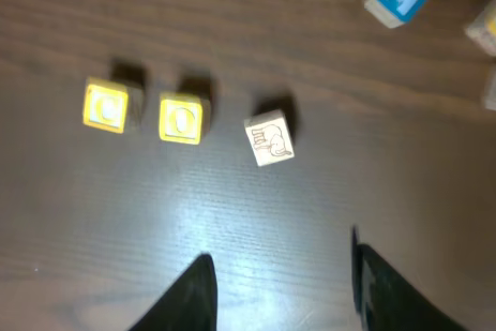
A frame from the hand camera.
Operator: Viewed from the camera, which direction does the yellow-topped cube @ (105, 104) move if it trades places with the yellow cube @ (182, 110): left or right?
Robot: right
Operator: Going left to right through the image, is the yellow cube @ (182, 110) the first of the yellow-topped cube @ (105, 104) and the yellow cube @ (182, 110) you would count?
Robot: no
